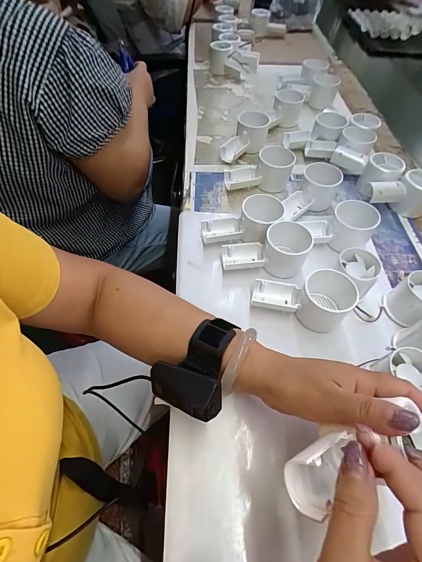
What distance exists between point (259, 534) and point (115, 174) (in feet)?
1.834

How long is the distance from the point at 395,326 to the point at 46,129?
1.697 ft

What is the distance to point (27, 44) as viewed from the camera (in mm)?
353

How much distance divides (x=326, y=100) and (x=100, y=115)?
0.523 metres

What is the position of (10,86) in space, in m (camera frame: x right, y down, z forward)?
(-0.239, -0.232, 0.356)

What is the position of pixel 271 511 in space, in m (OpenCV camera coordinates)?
(0.063, 0.240, 0.311)

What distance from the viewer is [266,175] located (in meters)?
0.500

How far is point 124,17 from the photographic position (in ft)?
3.049

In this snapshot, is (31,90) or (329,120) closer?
(31,90)

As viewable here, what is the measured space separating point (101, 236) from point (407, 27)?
1.265 metres

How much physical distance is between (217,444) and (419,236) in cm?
43.2

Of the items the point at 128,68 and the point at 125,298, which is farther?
the point at 128,68

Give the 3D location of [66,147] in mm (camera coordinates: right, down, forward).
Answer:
(-201, -187, 417)

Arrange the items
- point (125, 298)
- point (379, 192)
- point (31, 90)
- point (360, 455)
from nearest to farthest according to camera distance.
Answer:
point (360, 455) → point (125, 298) → point (31, 90) → point (379, 192)

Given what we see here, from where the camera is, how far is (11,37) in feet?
1.112

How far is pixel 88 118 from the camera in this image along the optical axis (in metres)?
0.407

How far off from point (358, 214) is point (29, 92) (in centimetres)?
45.8

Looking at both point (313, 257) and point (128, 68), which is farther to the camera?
point (128, 68)

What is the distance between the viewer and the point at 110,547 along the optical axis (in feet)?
1.240

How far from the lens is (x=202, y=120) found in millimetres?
662

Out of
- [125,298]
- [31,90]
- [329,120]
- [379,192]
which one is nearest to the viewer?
[125,298]

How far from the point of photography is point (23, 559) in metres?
0.182

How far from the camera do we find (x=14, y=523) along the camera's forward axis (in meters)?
0.184
